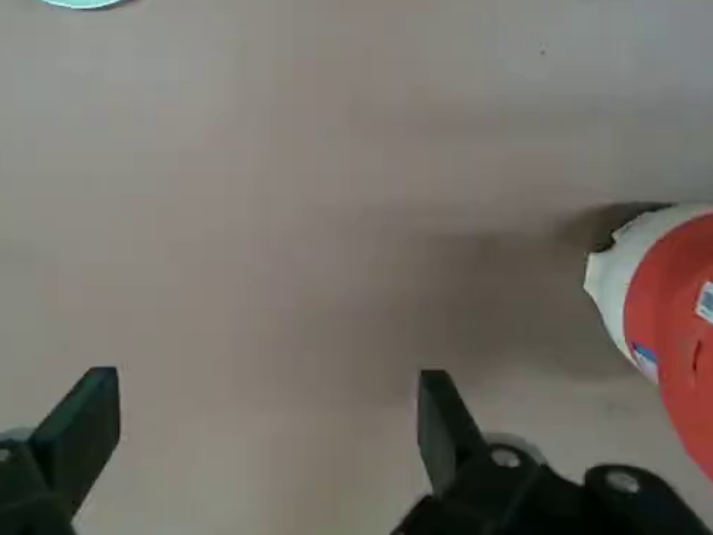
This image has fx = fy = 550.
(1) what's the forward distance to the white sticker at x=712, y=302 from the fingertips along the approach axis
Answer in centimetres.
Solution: 24.5 cm
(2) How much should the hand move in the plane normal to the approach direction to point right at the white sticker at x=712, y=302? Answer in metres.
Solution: Right 0.306 m, then down 0.054 m
